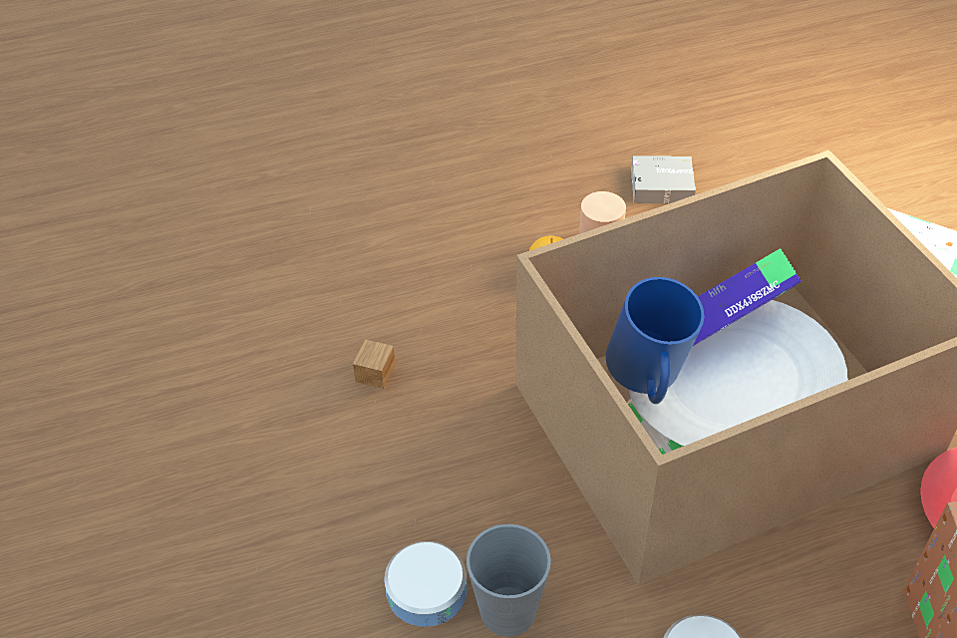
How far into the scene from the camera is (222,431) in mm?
1409

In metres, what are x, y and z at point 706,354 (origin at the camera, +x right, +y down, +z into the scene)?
(0.261, 0.041, 1.377)

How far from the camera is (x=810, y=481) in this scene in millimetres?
1269

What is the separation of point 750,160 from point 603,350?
1.416ft

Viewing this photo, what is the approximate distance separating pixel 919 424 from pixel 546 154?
2.223ft

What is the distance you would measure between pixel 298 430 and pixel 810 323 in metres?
0.605

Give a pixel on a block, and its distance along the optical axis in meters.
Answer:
[374,364], 1.428 meters

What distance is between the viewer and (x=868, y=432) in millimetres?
1244

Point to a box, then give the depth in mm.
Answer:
[662, 178], 1651 mm

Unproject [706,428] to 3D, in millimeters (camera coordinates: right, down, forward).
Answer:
(246, 118, 1297)

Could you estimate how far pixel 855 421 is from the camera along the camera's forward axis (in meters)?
1.212

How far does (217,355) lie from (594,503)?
50.6cm

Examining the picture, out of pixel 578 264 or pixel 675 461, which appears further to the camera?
pixel 578 264

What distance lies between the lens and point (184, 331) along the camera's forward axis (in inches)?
59.58

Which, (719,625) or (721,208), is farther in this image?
(721,208)

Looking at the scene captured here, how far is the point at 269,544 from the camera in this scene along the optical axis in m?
1.306

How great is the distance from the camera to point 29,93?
1.842m

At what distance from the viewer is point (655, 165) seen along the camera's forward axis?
1.669 meters

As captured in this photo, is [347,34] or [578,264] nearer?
[578,264]
